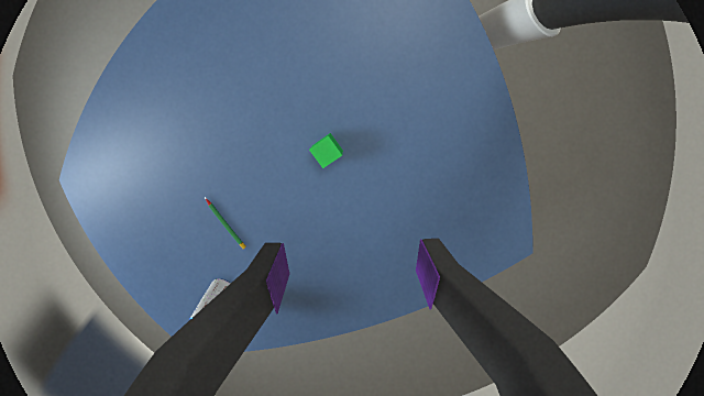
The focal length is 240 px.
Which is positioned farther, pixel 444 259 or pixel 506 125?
pixel 506 125

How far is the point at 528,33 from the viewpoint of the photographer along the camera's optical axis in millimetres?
256

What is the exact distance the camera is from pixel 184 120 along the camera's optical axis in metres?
0.307

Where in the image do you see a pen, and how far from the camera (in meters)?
(226, 224), 0.376 meters

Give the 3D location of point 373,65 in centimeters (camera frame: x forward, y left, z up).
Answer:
(28.5, -2.9, 17.9)

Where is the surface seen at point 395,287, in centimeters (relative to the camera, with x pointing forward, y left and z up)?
(44.0, -8.6, -17.7)

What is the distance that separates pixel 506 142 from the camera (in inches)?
12.73

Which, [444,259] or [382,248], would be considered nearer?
[444,259]

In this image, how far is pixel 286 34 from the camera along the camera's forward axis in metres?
0.265

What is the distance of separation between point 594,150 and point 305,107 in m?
2.080

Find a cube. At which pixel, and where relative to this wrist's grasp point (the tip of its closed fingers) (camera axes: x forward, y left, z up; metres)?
(326, 151), offset (0.190, 0.034, 0.090)

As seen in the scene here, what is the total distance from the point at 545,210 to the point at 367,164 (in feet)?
5.427

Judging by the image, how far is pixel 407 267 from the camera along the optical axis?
0.419 m

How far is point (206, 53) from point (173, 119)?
0.125 meters

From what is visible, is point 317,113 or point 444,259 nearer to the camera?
point 444,259

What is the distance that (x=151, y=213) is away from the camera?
37.8 centimetres

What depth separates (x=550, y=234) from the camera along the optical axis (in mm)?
1374

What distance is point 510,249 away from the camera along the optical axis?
40.9 cm

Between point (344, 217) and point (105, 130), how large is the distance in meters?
0.566
